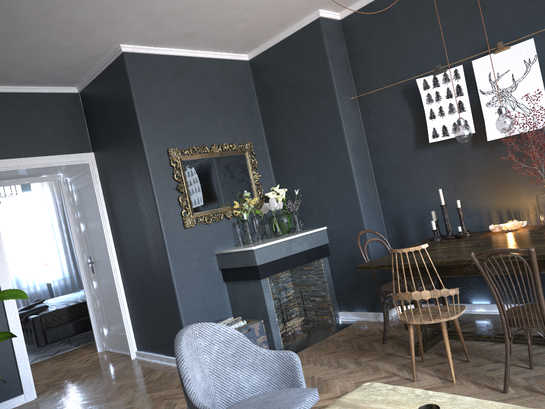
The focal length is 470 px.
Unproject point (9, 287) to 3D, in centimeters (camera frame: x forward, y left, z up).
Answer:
(440, 245, -71)

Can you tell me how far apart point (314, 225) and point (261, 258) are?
3.12 ft

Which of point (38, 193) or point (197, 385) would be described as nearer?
point (197, 385)

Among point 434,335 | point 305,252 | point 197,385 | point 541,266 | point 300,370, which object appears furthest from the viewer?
point 305,252

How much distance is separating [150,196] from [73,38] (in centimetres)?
147

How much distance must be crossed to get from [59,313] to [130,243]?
241 centimetres

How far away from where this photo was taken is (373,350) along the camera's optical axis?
3726mm

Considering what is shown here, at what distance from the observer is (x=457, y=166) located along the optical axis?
13.3ft

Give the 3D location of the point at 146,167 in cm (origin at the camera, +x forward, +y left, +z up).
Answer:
(432, 116, 41)

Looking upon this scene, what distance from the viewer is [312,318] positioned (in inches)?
199

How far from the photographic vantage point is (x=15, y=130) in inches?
184

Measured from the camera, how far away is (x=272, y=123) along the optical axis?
5175 mm

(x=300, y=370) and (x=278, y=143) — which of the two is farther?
(x=278, y=143)

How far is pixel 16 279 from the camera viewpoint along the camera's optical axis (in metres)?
8.51

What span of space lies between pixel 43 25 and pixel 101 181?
6.03ft

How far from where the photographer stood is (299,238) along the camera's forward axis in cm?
458

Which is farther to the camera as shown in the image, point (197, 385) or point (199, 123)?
point (199, 123)

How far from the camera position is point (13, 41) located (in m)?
3.74

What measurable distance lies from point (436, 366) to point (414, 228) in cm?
158

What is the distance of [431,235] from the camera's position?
432 centimetres

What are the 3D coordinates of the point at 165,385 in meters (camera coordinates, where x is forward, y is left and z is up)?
(3.97, 0.90, -1.46)

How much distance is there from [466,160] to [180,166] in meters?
2.56

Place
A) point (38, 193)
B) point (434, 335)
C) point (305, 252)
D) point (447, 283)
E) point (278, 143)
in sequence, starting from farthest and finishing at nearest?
point (38, 193), point (278, 143), point (305, 252), point (447, 283), point (434, 335)
